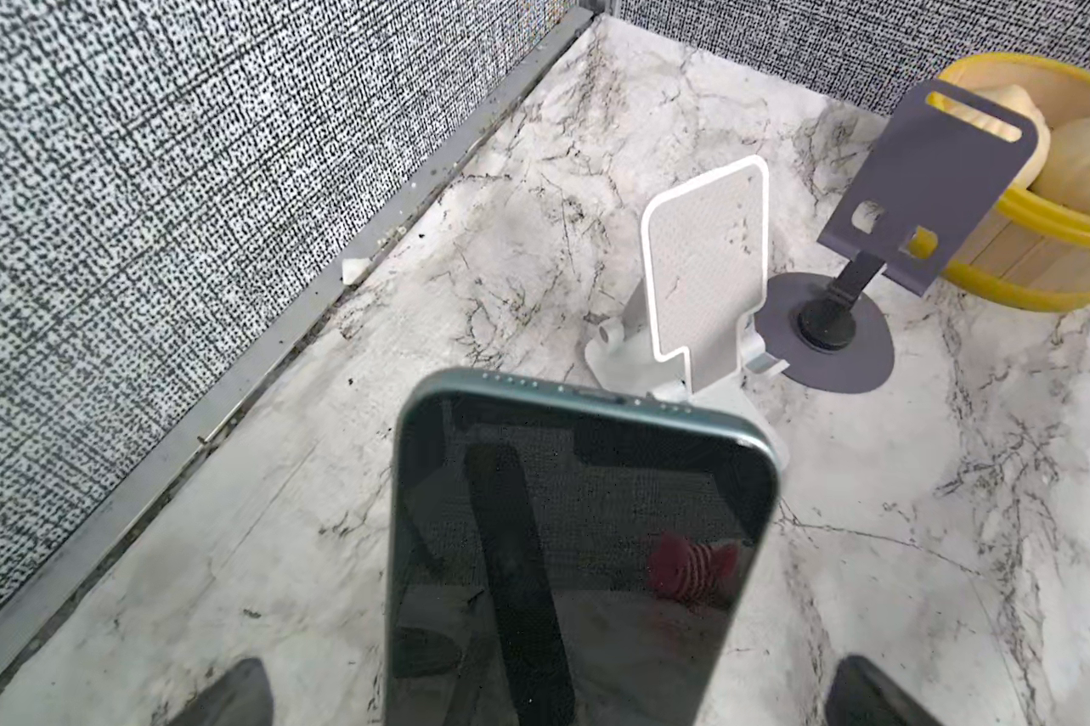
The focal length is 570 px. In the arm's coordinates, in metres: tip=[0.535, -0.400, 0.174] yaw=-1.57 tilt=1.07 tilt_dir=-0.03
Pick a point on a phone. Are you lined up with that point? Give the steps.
Phone: at (583, 509)
Going straight down, the gripper lands at: (534, 718)
Offset right in the image ~ 0.007 m
Offset up in the image ~ 0.028 m
Image right, in the arm's axes = (cos(yaw), sin(yaw)) = (cos(-1.57), sin(-1.57)) = (0.001, -1.000)
Image up, in the arm's axes = (-sin(yaw), cos(yaw)) = (1.000, 0.001)
Move = offset right * image right + offset up * image up = 0.007 * (0.001, -1.000) + 0.028 * (1.000, 0.001) = (0.028, -0.007) m
New position = tip + move = (0.535, -0.400) + (0.028, -0.007) = (0.563, -0.407) m
Distance to move = sqrt(0.028**2 + (-0.007)**2) = 0.029 m
Lined up (within 0.02 m)? 0.029 >= 0.02, so no
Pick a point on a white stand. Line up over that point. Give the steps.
White stand: at (679, 350)
Going straight down, the gripper lands at: (534, 718)
Offset right in the image ~ 0.065 m
Offset up in the image ~ 0.136 m
Image right, in the arm's axes = (cos(yaw), sin(yaw)) = (cos(-1.57), sin(-1.57)) = (0.001, -1.000)
Image up, in the arm's axes = (-sin(yaw), cos(yaw)) = (1.000, 0.001)
Move = offset right * image right + offset up * image up = 0.065 * (0.001, -1.000) + 0.136 * (1.000, 0.001) = (0.136, -0.065) m
New position = tip + move = (0.535, -0.400) + (0.136, -0.065) = (0.671, -0.465) m
Distance to move = sqrt(0.136**2 + (-0.065)**2) = 0.151 m
Lined up before the move (within 0.02 m)? 0.151 >= 0.02, so no
